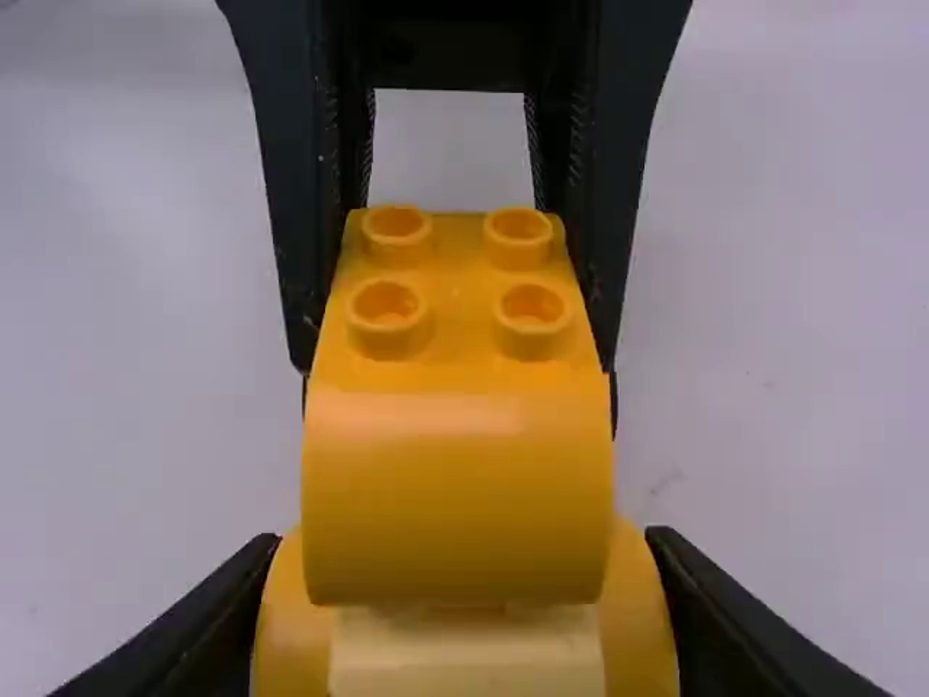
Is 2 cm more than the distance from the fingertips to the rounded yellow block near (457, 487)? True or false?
False.
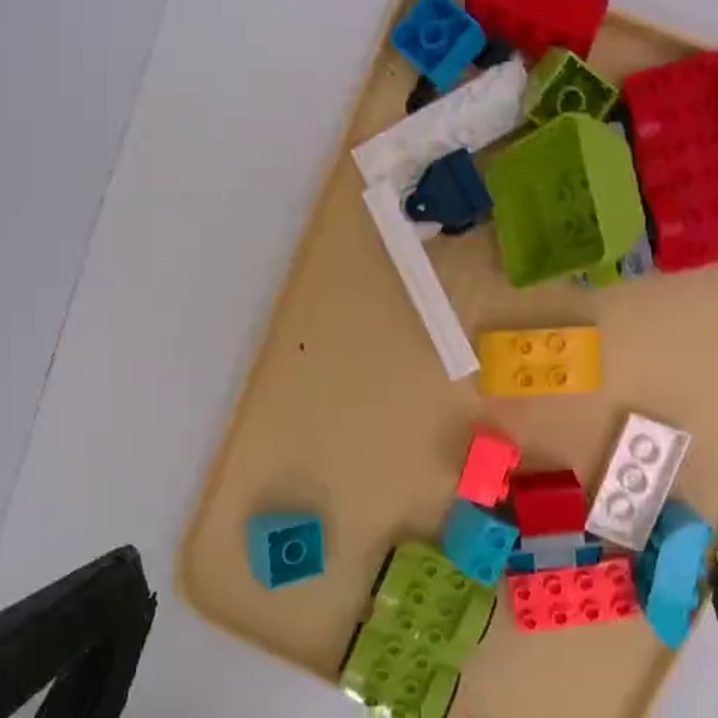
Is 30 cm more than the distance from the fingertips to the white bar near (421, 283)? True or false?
True.
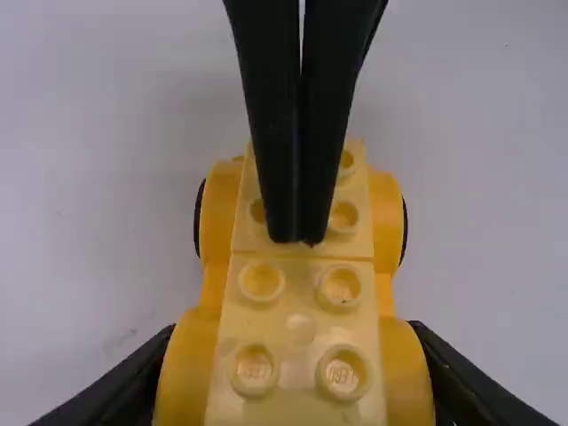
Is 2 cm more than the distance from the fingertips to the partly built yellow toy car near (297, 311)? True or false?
False.
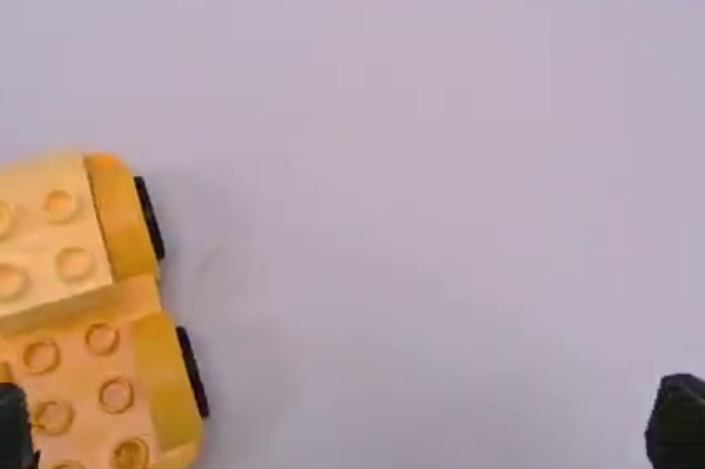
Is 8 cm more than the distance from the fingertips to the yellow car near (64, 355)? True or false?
False.
